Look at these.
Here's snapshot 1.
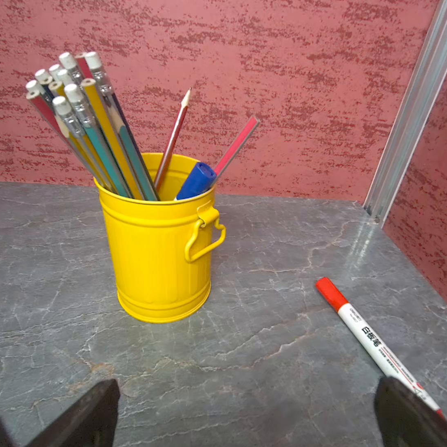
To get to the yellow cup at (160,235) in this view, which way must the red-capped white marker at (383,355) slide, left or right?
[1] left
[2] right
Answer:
1
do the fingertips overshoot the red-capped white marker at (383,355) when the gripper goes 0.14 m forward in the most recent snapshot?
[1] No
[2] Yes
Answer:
2
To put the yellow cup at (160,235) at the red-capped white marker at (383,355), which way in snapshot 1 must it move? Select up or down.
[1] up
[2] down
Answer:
2
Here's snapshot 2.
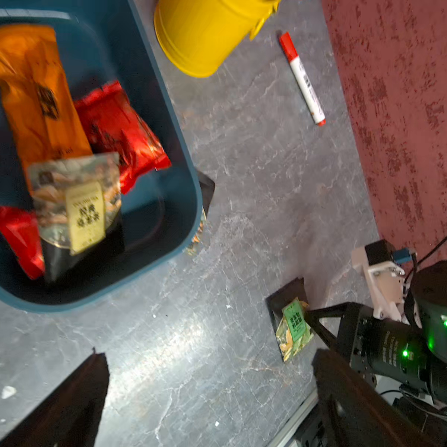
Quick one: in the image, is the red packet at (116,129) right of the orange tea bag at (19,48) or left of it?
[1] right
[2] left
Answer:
1
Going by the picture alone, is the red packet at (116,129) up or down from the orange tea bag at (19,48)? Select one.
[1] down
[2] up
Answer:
1
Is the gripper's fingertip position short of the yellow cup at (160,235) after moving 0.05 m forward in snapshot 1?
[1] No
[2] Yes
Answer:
2
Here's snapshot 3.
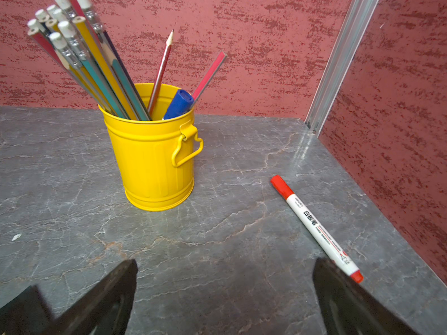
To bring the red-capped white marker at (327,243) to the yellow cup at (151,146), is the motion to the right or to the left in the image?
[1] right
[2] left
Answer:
2
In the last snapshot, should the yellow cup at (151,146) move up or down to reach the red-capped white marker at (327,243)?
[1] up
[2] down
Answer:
2
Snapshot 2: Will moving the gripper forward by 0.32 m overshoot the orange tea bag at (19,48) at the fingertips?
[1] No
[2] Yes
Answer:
2
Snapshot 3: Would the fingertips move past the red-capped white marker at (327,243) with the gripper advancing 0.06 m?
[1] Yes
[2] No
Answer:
2
